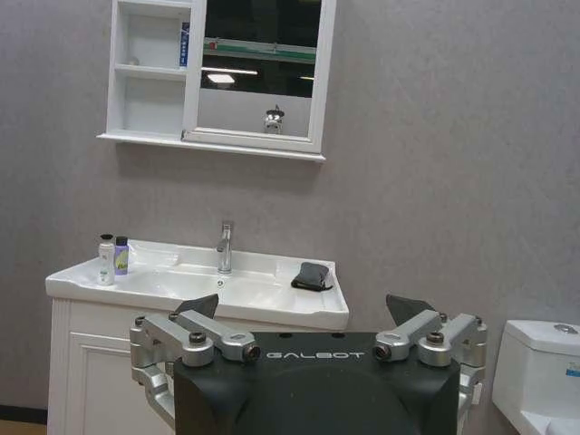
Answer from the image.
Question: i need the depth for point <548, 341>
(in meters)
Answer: 1.146

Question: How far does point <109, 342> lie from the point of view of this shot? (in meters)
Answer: 0.936

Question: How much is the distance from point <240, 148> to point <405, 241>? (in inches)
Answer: 27.7

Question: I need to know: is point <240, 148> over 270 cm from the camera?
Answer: nope

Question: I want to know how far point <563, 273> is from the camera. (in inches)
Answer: 52.6

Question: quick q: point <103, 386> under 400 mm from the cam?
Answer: nope

